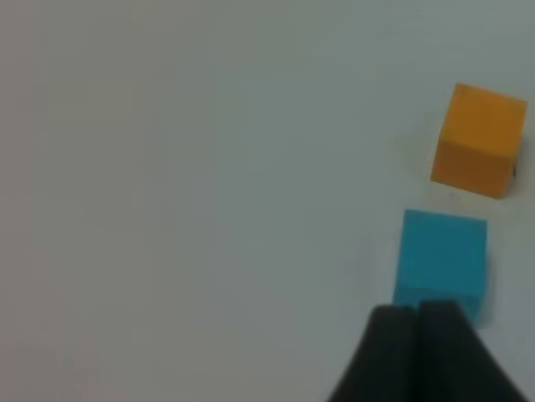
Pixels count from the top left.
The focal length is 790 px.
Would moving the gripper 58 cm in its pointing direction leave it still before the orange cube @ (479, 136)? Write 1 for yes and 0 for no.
0
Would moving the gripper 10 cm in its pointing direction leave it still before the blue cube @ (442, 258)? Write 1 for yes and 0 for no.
1
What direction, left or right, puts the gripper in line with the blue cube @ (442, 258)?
right
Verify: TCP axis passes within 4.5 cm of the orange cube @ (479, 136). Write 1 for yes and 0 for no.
0
